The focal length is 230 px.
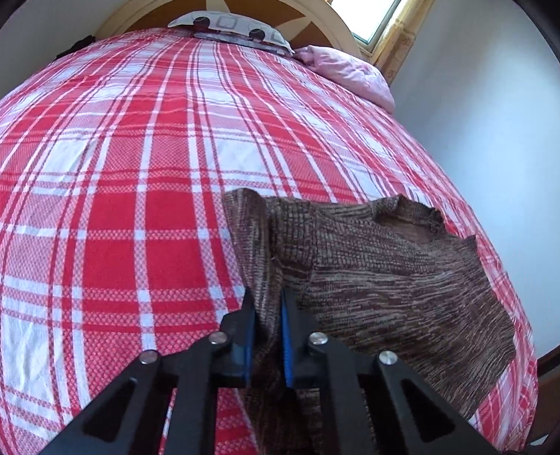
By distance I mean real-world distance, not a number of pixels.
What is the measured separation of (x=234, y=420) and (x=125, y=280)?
93 millimetres

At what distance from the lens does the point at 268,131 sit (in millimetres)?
245

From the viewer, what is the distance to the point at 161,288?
0.11 metres

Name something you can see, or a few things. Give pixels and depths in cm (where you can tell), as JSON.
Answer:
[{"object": "pink pillow", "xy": [349, 73], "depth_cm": 93.7}, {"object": "patterned pillow", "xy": [230, 25]}, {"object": "brown knit sweater", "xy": [393, 281], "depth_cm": 15.5}]

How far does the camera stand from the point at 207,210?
0.480 feet

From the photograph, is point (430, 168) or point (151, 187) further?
point (430, 168)

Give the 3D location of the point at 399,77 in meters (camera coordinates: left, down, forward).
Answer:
(-1.060, -1.320, 1.466)

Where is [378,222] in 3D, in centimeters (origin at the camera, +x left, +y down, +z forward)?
(-9.4, -0.5, 20.2)

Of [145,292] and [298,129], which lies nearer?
[145,292]

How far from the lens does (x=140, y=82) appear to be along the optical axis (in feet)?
0.83

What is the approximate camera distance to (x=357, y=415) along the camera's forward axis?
40 mm

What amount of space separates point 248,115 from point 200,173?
142 mm

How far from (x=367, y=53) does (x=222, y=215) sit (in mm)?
1827

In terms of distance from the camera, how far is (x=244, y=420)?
80mm

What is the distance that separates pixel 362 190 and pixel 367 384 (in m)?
0.23

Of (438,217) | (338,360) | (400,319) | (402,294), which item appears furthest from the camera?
(438,217)

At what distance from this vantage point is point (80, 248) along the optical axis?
0.311 feet

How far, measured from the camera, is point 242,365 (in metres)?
0.06
